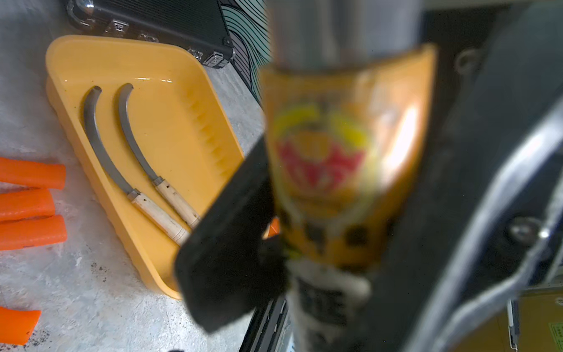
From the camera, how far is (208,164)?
1.814 ft

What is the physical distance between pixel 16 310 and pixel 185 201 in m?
0.226

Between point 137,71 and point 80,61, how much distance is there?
0.092 m

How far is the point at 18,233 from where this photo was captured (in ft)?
1.033

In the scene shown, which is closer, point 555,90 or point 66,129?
point 555,90

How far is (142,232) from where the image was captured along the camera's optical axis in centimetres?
42.0

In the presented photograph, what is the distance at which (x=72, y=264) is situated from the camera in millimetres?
352

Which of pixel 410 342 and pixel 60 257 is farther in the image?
pixel 60 257

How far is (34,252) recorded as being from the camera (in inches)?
13.03

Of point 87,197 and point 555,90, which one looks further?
point 87,197

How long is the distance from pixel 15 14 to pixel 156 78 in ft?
0.585

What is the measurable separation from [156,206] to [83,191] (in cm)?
9.0

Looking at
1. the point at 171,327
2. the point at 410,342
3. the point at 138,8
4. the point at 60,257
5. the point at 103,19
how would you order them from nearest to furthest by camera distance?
the point at 410,342 < the point at 60,257 < the point at 171,327 < the point at 103,19 < the point at 138,8

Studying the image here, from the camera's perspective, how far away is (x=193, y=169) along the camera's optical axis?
52.5cm

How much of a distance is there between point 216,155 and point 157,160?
115mm

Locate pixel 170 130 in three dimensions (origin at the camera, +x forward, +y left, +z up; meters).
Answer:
(0.514, 0.195, 0.072)

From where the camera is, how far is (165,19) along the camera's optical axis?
0.513 meters

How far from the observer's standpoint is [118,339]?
360mm

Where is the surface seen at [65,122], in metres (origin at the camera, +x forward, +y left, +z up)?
(0.366, 0.266, 0.060)

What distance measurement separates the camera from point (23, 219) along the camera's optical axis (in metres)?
0.332

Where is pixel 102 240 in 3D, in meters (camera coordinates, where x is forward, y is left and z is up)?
(0.384, 0.239, -0.083)

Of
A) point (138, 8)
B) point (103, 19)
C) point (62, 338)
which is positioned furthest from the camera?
point (138, 8)

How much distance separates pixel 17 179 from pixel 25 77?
136 millimetres
